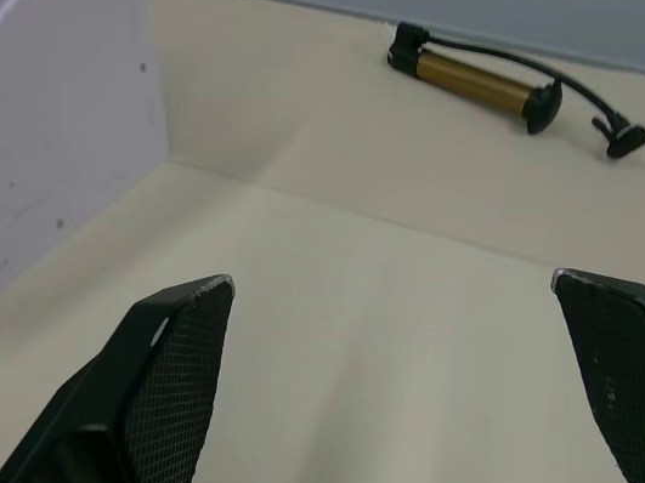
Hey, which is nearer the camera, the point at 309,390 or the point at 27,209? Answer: The point at 309,390.
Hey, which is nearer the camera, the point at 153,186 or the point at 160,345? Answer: The point at 160,345.
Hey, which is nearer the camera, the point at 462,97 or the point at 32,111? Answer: The point at 32,111.
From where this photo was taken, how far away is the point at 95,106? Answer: 27.4 centimetres.
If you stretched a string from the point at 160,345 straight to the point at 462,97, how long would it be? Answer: 44.8 centimetres.
